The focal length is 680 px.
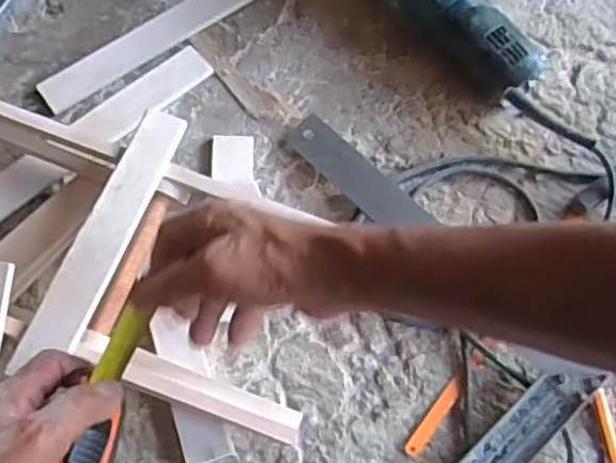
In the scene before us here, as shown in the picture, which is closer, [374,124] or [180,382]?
[180,382]

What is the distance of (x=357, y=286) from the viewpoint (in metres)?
0.359

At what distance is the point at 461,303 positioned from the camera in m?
0.331

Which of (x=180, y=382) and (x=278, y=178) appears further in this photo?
(x=278, y=178)

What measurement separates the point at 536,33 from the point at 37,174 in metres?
0.514

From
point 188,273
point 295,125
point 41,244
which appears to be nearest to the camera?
point 188,273

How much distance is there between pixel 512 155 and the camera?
655 mm

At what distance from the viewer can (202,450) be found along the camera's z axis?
0.532 metres

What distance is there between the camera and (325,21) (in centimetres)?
70.9

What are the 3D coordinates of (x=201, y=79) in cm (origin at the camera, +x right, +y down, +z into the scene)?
(-10.4, -14.8, 67.6)

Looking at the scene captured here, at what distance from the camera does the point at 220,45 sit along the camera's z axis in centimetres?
69.1

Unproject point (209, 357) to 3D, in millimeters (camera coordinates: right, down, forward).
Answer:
(-84, 108, 570)

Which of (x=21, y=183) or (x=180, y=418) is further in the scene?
(x=21, y=183)

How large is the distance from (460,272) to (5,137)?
0.451 m

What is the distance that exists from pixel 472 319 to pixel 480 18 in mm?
399

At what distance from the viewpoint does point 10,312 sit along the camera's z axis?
52.0 cm

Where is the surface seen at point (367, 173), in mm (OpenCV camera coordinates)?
(55, -52, 627)

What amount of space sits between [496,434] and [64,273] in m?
0.368

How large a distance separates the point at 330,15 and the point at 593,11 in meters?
0.278

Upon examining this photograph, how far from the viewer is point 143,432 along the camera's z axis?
551 mm

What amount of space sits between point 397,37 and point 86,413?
49.9 cm

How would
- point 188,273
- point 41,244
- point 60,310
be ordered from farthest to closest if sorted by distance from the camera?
point 41,244 > point 60,310 > point 188,273

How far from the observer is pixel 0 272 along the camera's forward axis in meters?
0.512
